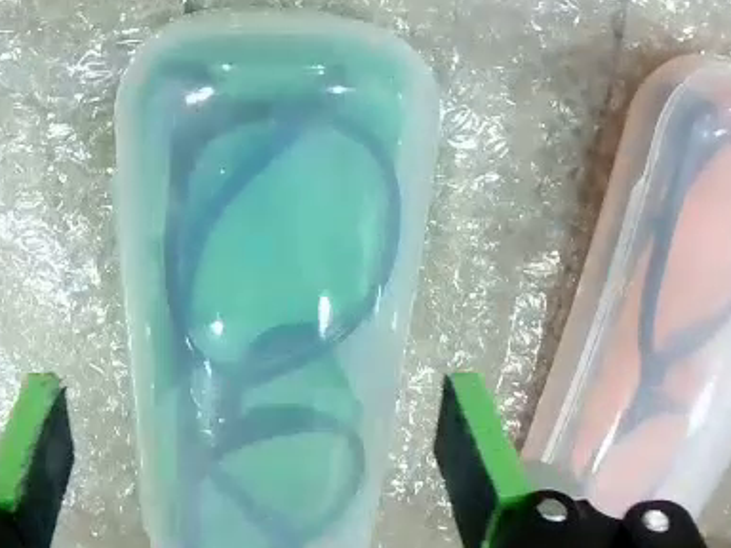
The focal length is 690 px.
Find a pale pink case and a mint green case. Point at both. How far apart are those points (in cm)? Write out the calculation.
Pale pink case: at (701, 284), depth ≈ 14.5 cm
Mint green case: at (275, 303), depth ≈ 13.7 cm
Offset across the image ≈ 10.0 cm
Depth offset = 14.5 - 13.7 = 0.8 cm
Distance = sqrt(offset across the image^2 + depth offset^2) = sqrt(10.0^2 + 0.8^2) = 10.0 cm
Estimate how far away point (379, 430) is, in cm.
16.6
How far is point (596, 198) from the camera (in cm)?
14.9
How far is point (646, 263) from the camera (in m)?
0.141
